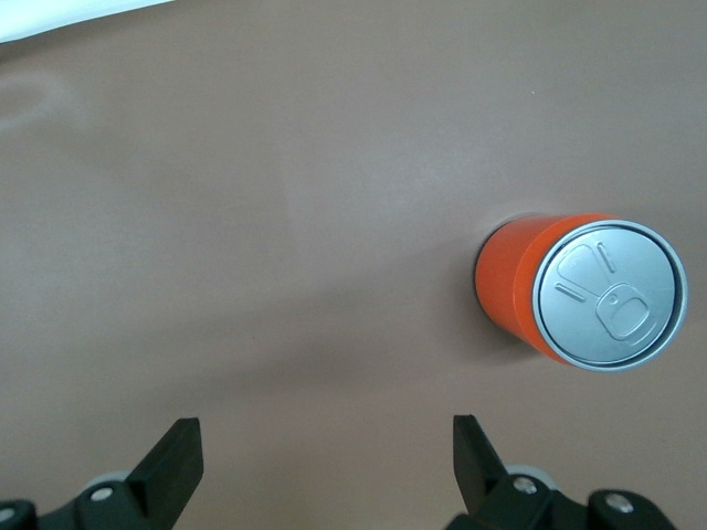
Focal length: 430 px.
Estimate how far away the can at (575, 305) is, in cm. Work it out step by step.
Actual size ≈ 16.3 cm
Endpoints: (560, 361), (602, 214)
Size in pixels = √((602 - 560)² + (361 - 214)²) = 153 px
Depth = focal length × actual size / size in pixels = 430 × 16.3 / 153 = 45.8 cm
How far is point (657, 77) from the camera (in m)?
0.618
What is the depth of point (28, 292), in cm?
66.4
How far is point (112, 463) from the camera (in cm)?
69.5
